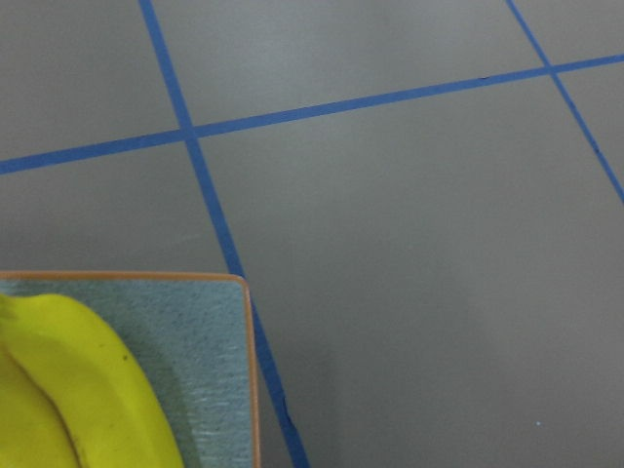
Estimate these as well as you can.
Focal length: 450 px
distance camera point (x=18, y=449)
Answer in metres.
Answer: Point (x=18, y=449) sits about 0.199 metres away.
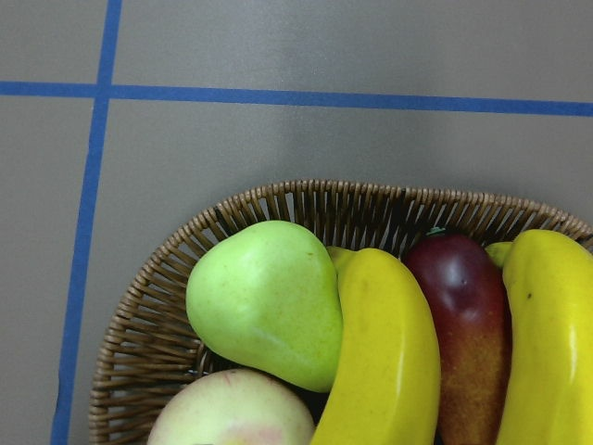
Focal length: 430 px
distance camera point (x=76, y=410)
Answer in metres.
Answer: Point (x=76, y=410) sits about 0.249 metres away.
